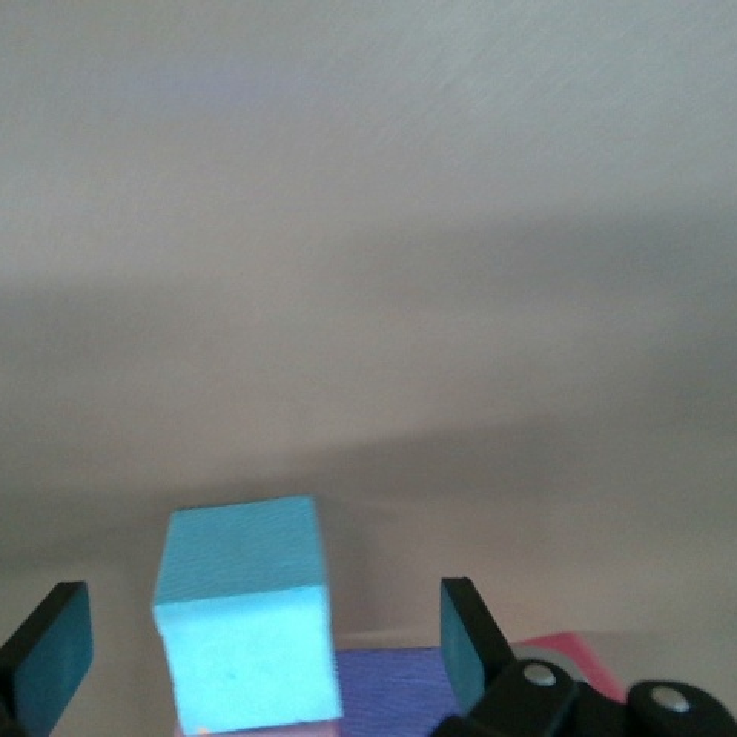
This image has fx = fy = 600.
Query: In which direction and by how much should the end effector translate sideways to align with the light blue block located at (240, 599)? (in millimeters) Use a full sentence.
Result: Relative to the jaws, the side-to-side position of the light blue block located at (240, 599) is 11 millimetres left.
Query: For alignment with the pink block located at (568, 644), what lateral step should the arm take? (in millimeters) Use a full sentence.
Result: Taken left-right from the claw, the pink block located at (568, 644) is located 135 millimetres right.
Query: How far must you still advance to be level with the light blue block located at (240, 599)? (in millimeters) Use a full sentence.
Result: Only counting the approach direction, the light blue block located at (240, 599) is forward of the fingertip plane by 31 millimetres.
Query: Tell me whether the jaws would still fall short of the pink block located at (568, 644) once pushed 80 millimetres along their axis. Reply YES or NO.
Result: YES
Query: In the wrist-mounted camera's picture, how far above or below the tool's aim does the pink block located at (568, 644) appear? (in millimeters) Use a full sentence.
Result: To line the gripper up with the pink block located at (568, 644) in its own frame, it must move 82 millimetres down.
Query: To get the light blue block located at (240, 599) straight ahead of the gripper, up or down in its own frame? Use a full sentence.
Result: In the tool frame, the vertical direction toward the light blue block located at (240, 599) is down.
